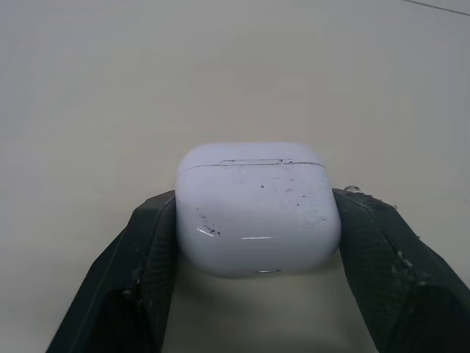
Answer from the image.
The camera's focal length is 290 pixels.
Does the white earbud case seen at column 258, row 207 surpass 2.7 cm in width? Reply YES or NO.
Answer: YES.
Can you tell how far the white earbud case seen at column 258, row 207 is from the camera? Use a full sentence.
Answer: The depth at the white earbud case seen at column 258, row 207 is 8.1 cm.
